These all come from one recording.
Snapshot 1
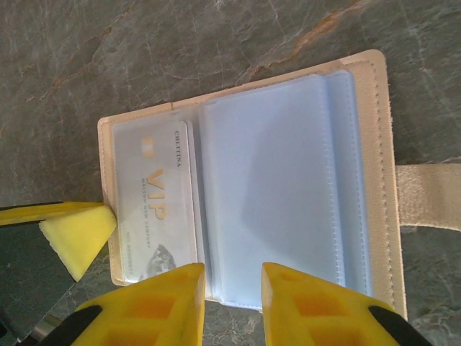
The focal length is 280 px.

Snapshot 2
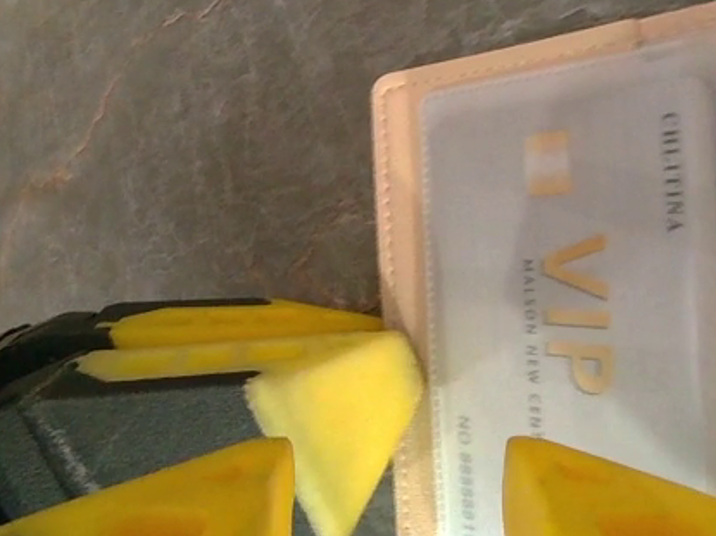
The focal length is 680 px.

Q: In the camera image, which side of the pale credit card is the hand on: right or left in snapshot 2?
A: left
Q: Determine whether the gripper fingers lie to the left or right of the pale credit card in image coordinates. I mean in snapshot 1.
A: right
